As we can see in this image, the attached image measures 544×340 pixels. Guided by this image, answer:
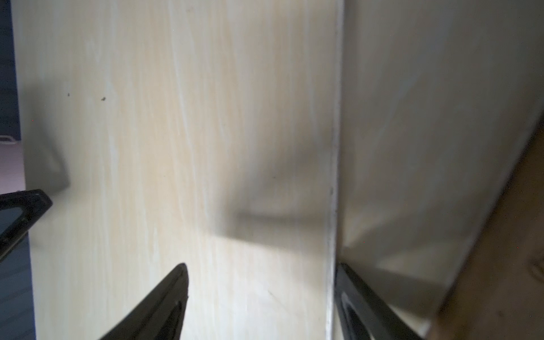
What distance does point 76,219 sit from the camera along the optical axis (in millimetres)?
165

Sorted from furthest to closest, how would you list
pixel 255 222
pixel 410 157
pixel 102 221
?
1. pixel 102 221
2. pixel 255 222
3. pixel 410 157

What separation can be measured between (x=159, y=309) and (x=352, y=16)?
0.13m

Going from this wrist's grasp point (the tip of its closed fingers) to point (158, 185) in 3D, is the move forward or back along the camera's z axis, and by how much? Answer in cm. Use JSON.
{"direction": "forward", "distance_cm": 3.1}

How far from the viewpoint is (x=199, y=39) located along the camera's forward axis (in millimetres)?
107

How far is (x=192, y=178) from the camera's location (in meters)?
0.12

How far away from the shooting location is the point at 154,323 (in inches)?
2.65

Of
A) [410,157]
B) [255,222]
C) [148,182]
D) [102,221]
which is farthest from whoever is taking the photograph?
[102,221]

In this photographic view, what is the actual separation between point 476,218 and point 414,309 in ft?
0.14

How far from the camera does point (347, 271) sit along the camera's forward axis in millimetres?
85

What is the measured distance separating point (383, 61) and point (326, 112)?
0.091 feet

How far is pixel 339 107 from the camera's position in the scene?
0.273 ft

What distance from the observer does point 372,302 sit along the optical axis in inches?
2.67

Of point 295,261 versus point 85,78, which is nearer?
point 295,261

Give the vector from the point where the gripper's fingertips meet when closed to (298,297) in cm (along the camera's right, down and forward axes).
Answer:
(1.7, 1.0, 0.0)

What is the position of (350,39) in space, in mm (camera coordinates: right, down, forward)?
(36, -50, 80)

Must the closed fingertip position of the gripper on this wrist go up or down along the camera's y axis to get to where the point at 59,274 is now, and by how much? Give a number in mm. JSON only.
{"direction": "down", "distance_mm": 47}

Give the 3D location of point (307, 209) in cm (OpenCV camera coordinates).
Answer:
(2.1, 1.9, 9.0)

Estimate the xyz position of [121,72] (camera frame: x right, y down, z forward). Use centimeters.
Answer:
(-9.8, -6.1, 13.2)

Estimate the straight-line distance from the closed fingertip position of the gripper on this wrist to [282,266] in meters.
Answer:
0.01

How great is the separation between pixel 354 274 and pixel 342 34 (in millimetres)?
97

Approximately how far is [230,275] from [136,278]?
86 mm

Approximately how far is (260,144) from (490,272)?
99 millimetres

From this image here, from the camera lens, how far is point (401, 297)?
0.08 m

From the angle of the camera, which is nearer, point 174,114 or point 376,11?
point 376,11

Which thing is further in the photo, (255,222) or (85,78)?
(85,78)

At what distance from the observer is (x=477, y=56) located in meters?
0.07
